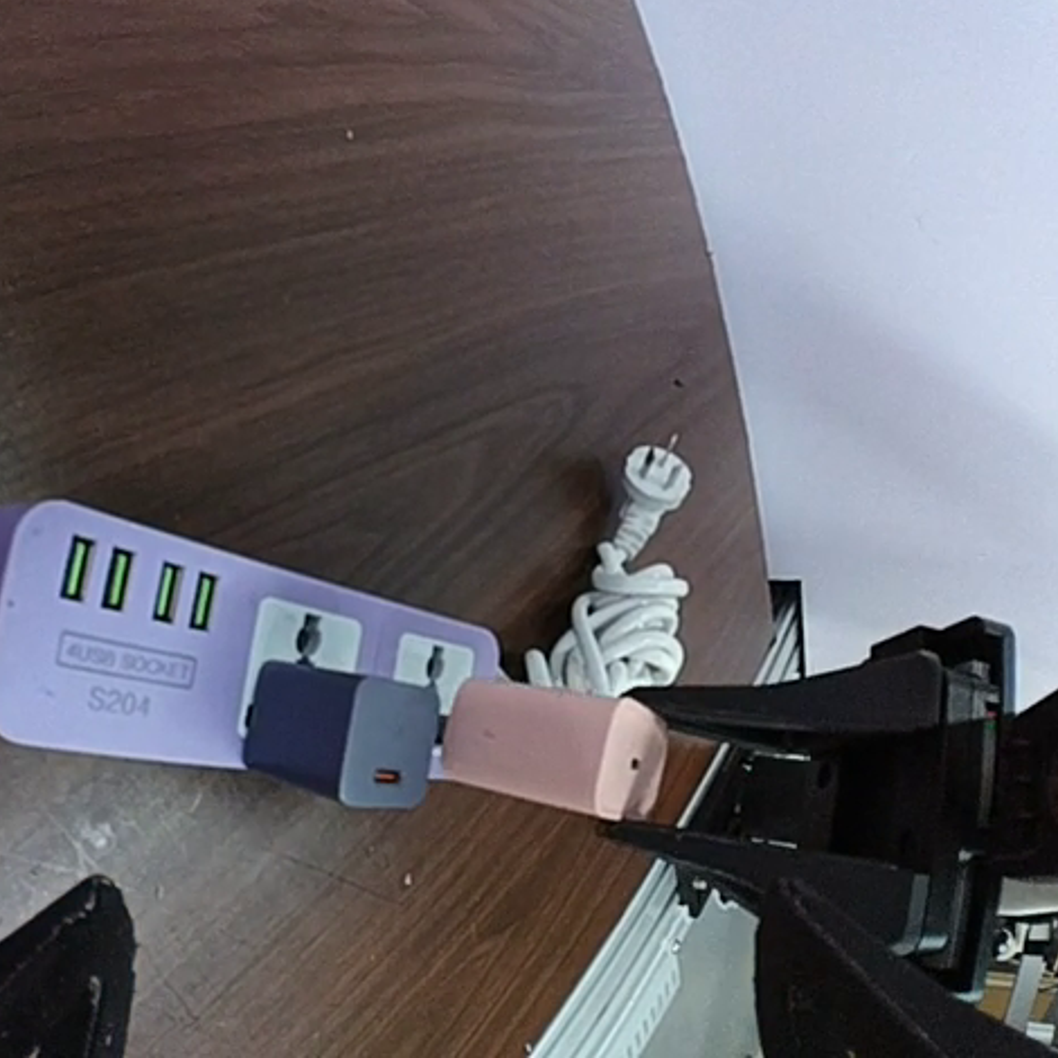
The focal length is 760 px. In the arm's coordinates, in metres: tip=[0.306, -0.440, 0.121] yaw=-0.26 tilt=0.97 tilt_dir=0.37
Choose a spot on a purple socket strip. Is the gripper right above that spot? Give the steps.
Purple socket strip: pixel (109, 635)
Going straight down, the gripper lands at: (89, 777)
Offset right in the image ≈ -0.008 m (measured in the arm's xy plane; from this camera angle, the point appears right of the landing spot)
Offset up in the image ≈ 0.037 m
Image right, in the arm's axes = (cos(yaw), sin(yaw)) = (cos(-0.26), sin(-0.26)) = (0.966, -0.257)
Image up, in the arm's axes = (-sin(yaw), cos(yaw)) = (0.257, 0.966)
Move = offset right × image right + offset up × image up = -0.008 × (0.966, -0.257) + 0.037 × (0.257, 0.966) = (0.002, 0.038) m
New position = tip + move = (0.306, -0.440) + (0.002, 0.038) = (0.308, -0.402) m
Distance to move = √(0.002² + 0.038²) = 0.038 m
Lined up (within 0.02 m)? 0.038 ≥ 0.02, so no
